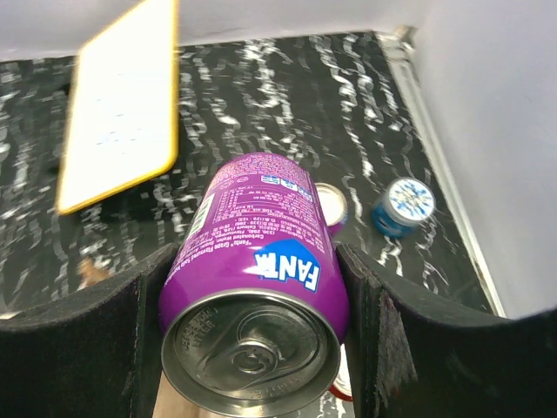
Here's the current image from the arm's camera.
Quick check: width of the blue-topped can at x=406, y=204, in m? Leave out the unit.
0.088

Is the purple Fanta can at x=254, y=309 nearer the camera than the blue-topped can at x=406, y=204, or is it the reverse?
purple Fanta can

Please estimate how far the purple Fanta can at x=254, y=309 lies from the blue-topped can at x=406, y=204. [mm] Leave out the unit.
398

